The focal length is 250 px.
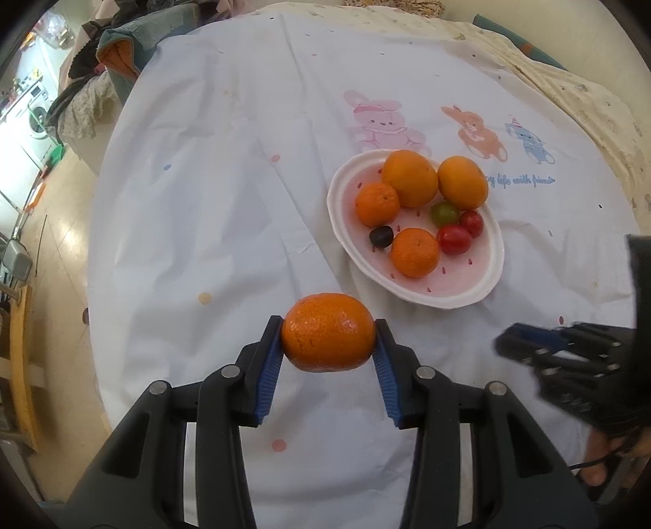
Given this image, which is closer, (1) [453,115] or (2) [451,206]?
(2) [451,206]

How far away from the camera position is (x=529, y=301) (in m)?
0.209

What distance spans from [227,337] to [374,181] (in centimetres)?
21.6

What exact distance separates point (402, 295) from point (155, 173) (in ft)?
0.945

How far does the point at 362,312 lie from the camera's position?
0.107 m

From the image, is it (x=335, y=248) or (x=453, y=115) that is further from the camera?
(x=453, y=115)

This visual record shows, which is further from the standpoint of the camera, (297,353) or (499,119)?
(499,119)

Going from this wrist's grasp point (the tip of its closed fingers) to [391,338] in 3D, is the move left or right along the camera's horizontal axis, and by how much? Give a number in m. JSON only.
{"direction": "right", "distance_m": 0.028}

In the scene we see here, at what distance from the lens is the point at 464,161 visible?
220 mm

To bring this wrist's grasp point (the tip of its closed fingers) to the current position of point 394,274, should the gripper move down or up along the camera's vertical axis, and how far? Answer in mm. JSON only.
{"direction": "up", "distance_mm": 23}

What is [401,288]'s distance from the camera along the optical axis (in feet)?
0.635

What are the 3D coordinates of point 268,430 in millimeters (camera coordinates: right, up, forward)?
(-41, -121, 145)

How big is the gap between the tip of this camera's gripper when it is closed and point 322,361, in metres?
0.035

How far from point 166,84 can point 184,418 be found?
391mm

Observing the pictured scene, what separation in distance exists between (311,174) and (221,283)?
0.479 ft

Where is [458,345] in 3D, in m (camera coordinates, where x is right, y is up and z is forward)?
(0.121, -0.077, 0.197)

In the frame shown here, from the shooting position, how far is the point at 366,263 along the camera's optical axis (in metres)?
0.200

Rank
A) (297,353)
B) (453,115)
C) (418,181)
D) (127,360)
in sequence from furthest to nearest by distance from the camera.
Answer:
(453,115) > (418,181) > (127,360) > (297,353)

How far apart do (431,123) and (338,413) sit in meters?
0.391

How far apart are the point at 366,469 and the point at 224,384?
0.490 ft

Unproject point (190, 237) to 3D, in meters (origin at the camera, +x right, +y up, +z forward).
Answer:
(-0.121, 0.021, 0.198)

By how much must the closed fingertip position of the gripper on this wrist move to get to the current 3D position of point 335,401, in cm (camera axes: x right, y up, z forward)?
(0.7, -7.0, 3.6)

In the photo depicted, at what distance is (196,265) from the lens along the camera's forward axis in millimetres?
187

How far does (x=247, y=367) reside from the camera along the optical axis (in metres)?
0.080

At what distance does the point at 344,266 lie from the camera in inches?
8.43

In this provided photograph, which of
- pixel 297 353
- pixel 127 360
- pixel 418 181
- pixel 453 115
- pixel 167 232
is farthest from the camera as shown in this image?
pixel 453 115

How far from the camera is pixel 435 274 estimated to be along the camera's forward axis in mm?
228
